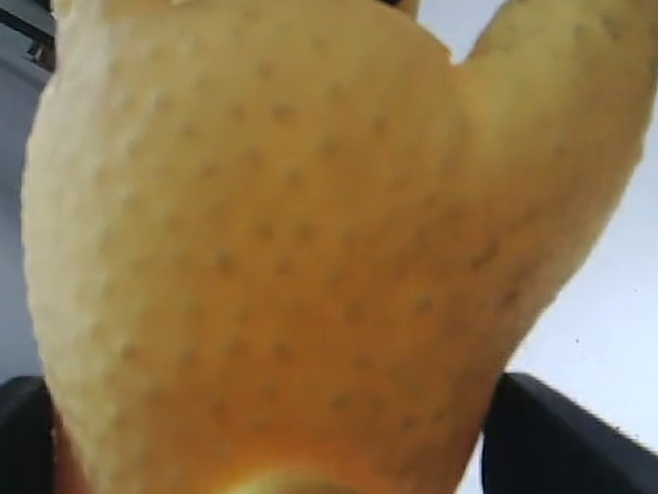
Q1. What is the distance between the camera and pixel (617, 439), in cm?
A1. Looks like 9.9 cm.

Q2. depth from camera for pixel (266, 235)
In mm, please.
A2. 84 mm, roughly.

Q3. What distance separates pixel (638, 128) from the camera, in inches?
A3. I'd estimate 3.8 in.

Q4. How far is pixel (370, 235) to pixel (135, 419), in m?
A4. Estimated: 0.035 m.

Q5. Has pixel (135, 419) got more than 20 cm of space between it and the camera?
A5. No.

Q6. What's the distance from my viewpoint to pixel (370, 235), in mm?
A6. Roughly 86 mm.

